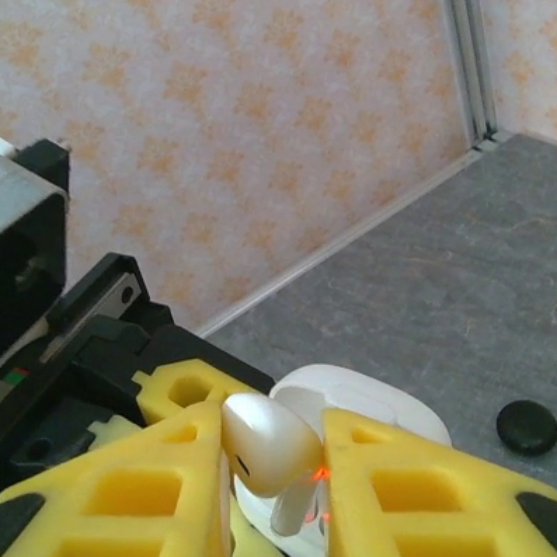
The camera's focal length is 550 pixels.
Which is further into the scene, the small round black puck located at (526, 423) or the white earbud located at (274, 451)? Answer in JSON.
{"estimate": "small round black puck"}

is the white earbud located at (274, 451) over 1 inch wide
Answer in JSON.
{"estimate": false}

